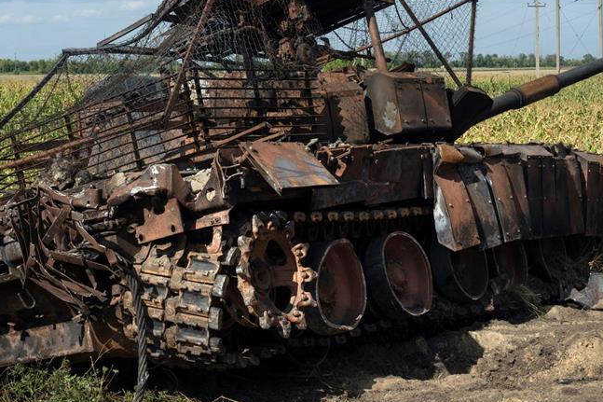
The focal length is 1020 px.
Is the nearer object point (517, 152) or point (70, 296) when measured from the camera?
point (70, 296)

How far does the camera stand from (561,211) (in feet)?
41.2

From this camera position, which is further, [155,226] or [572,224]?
[572,224]

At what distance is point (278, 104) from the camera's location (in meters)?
9.92

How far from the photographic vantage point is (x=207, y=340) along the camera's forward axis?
758 centimetres

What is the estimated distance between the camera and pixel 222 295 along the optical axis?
7.48 meters

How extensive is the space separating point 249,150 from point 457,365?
326 cm

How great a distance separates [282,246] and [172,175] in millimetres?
1139

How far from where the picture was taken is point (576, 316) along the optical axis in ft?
39.1

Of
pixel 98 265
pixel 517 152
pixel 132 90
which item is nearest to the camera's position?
pixel 98 265

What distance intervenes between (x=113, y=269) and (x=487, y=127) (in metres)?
16.6

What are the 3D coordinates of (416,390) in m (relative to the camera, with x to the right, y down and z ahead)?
(0.99, 1.64, 9.02)

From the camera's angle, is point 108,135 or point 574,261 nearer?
point 108,135

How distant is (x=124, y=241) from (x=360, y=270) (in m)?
2.30

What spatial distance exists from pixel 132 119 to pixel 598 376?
15.8 feet

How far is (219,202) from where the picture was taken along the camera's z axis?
7.77m

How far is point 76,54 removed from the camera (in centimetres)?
1068

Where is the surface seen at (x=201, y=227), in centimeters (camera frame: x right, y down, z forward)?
(-77, 20, 786)

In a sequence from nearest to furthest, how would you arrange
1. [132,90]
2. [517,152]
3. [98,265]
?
[98,265]
[132,90]
[517,152]

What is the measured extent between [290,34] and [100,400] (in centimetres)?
469

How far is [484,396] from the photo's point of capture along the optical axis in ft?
28.3

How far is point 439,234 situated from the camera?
34.0 feet

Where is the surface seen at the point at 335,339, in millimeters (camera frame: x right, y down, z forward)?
(311, 1252, 9386)
